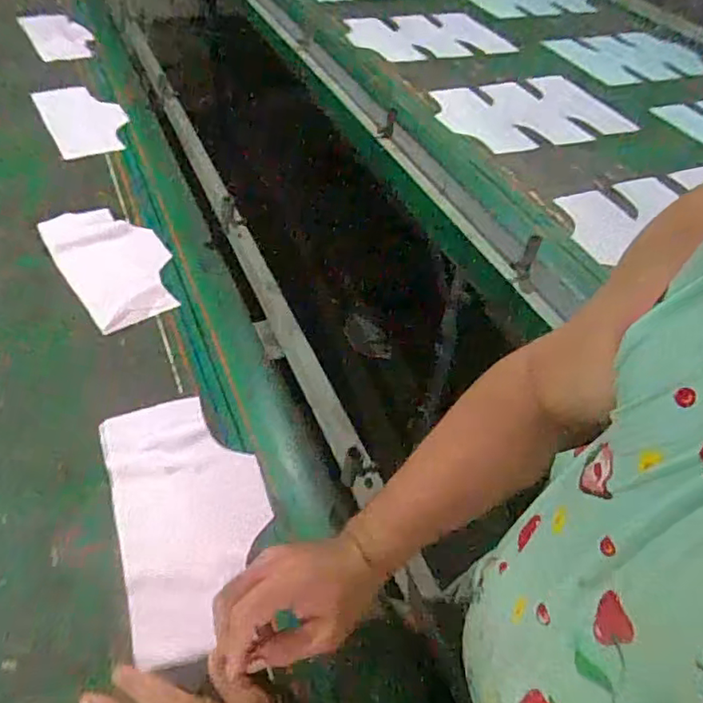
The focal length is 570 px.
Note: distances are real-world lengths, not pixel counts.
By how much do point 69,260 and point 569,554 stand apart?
814 millimetres

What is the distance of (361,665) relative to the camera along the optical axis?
521mm

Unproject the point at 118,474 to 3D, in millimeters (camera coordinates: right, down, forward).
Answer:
(-257, 136, 631)

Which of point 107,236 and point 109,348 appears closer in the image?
point 109,348

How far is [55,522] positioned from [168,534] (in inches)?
4.64

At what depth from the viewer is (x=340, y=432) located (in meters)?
0.70

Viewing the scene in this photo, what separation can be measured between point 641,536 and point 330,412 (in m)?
0.46

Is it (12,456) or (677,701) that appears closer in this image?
(677,701)

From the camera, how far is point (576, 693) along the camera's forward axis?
338 millimetres

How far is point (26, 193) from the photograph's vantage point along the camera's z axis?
1011 millimetres

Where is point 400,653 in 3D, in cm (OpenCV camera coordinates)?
(4.6, 28.1, 53.3)

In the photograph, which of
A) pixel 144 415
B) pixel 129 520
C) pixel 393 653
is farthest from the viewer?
pixel 144 415

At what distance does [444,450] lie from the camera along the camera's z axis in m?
0.54

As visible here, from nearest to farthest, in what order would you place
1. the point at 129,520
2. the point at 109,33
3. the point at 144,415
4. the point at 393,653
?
1. the point at 393,653
2. the point at 129,520
3. the point at 144,415
4. the point at 109,33

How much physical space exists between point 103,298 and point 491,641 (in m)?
0.67

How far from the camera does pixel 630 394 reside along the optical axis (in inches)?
12.22

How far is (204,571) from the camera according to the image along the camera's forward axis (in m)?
0.57

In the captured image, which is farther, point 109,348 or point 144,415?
point 109,348

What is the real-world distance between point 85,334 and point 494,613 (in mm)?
623

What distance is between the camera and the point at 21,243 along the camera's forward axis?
900 millimetres

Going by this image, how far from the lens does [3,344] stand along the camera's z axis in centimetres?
74.3

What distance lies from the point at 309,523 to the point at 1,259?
0.63 m

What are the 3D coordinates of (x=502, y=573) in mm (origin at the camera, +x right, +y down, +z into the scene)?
(117, 173, 445)
